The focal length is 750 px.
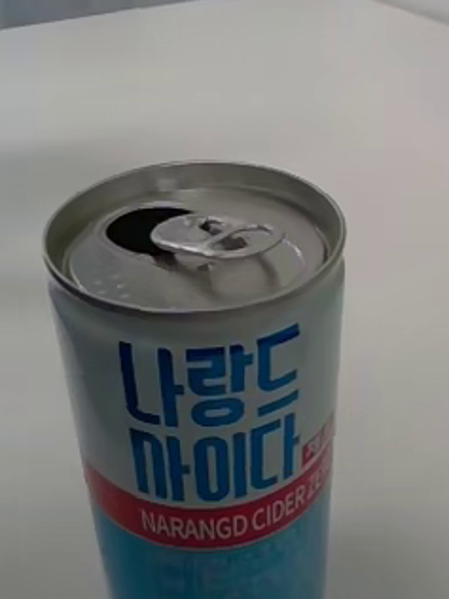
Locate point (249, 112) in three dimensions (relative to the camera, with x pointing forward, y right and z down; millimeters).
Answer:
(529, 18, -134)

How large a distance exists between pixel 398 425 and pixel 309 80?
1.246 feet

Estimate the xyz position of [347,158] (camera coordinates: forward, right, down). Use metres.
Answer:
(0.459, 0.076, -0.088)

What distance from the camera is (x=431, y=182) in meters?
0.428

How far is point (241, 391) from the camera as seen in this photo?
11.6cm

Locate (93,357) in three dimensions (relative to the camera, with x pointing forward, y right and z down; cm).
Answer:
(11.8, -2.0, 0.9)

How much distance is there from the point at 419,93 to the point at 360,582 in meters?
0.420

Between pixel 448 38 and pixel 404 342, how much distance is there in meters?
0.462

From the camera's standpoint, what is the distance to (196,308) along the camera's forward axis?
0.112 meters

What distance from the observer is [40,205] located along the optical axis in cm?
41.9

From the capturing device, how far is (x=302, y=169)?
17.61 inches

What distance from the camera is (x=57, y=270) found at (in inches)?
4.85

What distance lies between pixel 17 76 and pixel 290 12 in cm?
30.5

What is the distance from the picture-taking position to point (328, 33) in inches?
27.29

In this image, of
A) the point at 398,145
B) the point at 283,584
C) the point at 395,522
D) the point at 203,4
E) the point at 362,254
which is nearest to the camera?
the point at 283,584

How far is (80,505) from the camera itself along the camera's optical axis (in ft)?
0.800

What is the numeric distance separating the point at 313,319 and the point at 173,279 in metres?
0.023

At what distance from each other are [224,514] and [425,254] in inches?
10.24

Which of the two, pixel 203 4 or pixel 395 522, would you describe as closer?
pixel 395 522

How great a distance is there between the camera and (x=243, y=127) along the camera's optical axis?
19.87 inches

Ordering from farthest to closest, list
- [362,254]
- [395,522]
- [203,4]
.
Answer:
[203,4], [362,254], [395,522]

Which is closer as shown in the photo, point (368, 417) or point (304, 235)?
point (304, 235)

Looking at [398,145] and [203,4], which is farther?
[203,4]
